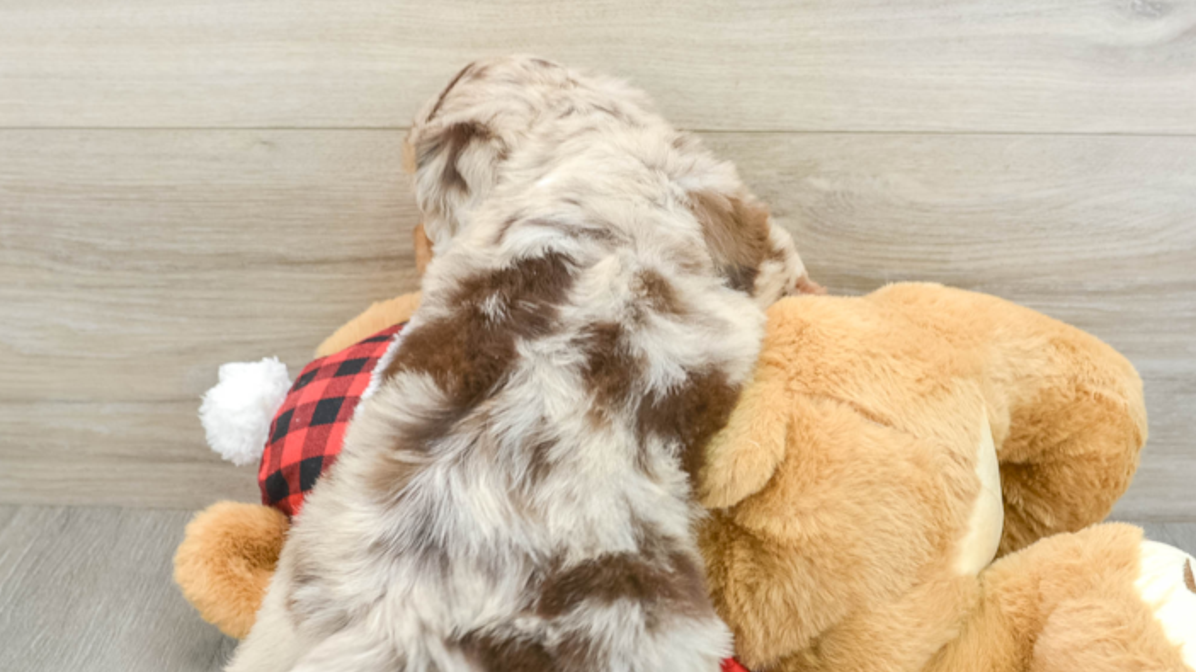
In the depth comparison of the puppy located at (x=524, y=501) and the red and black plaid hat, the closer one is the puppy.
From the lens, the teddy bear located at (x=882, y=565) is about 0.52m away.
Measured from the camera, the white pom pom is 0.65m away.
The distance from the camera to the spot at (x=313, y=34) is 0.64m.
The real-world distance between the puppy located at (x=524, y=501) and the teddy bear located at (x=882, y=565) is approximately 0.13m.
